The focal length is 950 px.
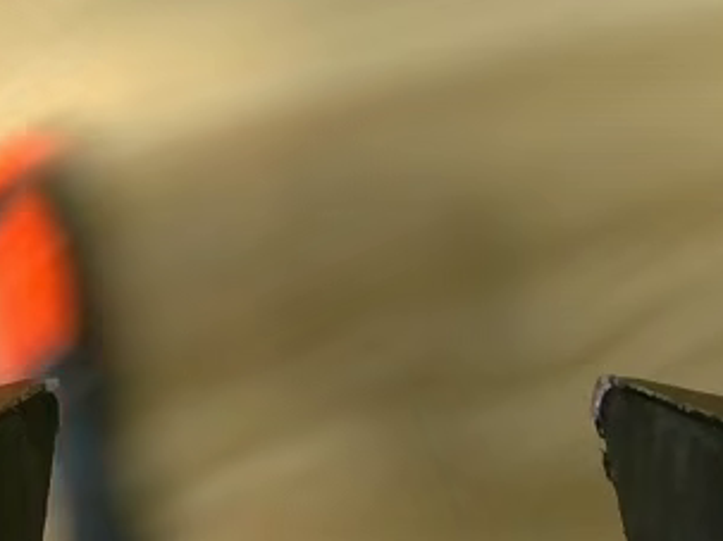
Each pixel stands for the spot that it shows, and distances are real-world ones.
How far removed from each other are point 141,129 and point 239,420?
6.8 centimetres

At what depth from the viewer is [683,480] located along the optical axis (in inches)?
3.51

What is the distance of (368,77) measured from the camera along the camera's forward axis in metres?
0.207

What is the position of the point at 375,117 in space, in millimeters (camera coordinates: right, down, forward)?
(3, -32, 204)

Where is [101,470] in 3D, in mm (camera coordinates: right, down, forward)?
(-52, 40, 183)

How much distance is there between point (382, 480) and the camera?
0.586 feet

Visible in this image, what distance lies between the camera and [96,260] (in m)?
0.196

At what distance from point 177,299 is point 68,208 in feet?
0.107

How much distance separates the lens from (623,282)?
19.0cm

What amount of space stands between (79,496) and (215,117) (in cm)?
8.6

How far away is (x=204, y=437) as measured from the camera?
18.5 cm

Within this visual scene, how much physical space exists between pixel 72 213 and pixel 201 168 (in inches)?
1.16

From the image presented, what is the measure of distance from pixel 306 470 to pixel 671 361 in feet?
0.236

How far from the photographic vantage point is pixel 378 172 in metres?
0.200

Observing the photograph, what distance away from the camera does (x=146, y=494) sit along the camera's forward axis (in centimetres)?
18.2

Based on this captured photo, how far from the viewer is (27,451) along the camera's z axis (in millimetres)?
89

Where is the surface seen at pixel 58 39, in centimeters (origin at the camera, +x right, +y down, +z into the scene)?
(-6.9, -5.3, 21.3)

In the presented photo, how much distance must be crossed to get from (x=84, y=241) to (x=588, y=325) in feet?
0.342
